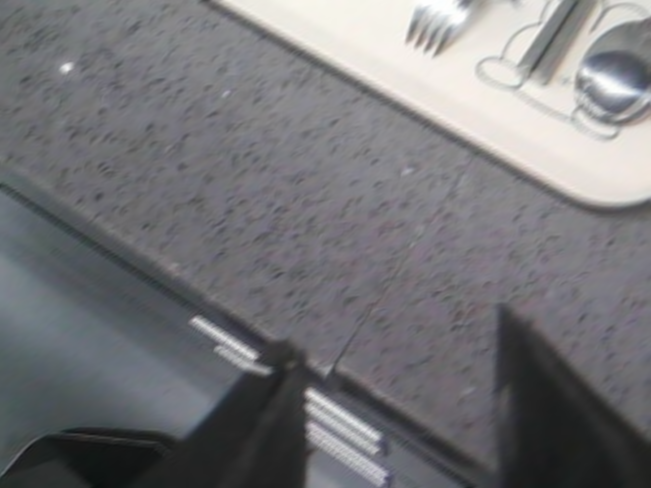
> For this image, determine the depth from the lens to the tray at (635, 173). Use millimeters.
314 millimetres
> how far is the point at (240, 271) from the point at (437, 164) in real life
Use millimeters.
92 millimetres
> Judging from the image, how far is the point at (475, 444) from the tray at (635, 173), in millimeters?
127 millimetres
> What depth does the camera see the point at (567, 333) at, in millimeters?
296 millimetres
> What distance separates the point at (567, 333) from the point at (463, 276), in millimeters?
45 millimetres
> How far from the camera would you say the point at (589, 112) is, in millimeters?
325 millimetres
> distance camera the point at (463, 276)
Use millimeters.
307 millimetres
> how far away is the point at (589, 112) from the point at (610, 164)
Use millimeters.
25 millimetres
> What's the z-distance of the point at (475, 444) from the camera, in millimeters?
284 millimetres
